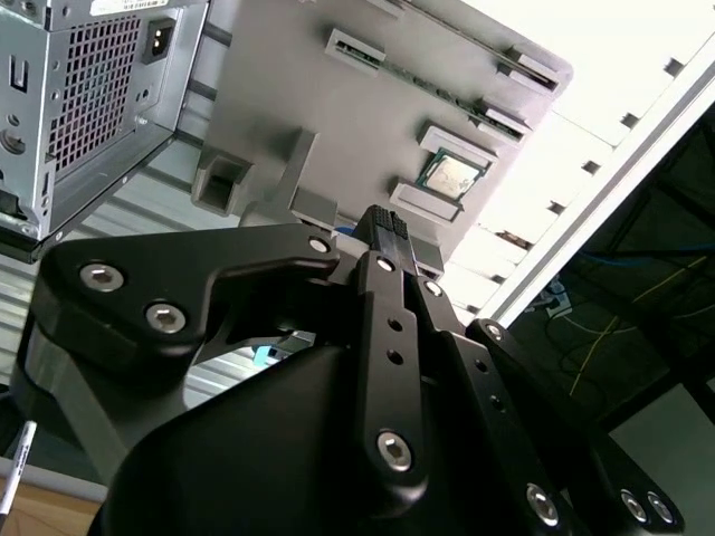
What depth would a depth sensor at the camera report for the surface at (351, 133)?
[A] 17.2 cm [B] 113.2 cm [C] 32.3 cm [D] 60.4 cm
[C]

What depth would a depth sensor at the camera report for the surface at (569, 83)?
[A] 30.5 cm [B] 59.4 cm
[A]

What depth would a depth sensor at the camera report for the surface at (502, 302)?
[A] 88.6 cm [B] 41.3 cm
[B]

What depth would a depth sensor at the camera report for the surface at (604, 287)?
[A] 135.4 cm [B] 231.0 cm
[A]

